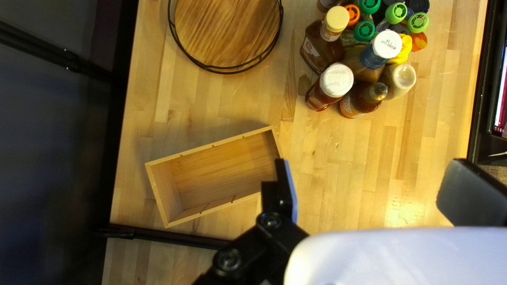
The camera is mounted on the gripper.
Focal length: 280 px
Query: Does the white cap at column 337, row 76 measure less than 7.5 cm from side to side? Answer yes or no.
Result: yes
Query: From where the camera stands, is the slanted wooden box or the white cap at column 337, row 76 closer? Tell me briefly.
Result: That's the white cap.
